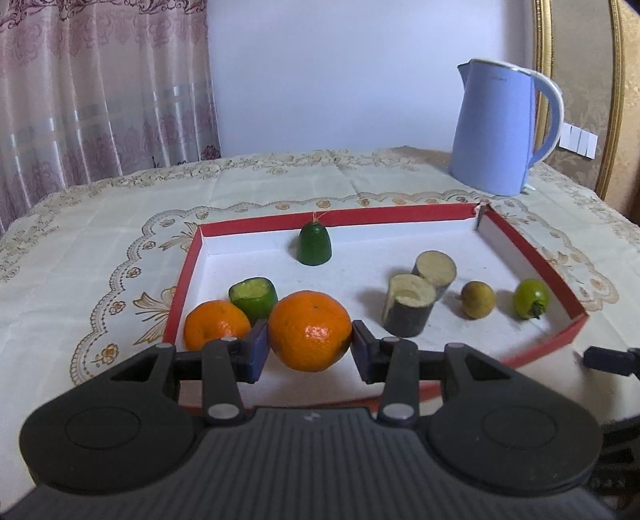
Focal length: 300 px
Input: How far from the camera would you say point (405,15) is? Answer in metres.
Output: about 0.730 metres
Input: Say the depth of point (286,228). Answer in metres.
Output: about 0.283 metres
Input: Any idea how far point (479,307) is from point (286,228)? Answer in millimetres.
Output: about 186 millimetres
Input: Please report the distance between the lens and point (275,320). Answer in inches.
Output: about 5.3 inches
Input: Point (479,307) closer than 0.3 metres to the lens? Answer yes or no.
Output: yes
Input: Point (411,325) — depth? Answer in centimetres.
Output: about 19.0 centimetres
